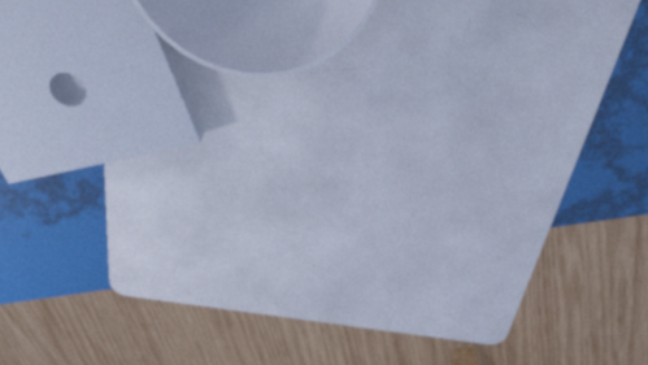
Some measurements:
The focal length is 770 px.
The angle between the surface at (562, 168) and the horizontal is 0 degrees.
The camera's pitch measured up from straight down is 32 degrees.
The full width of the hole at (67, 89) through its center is 1 inch.
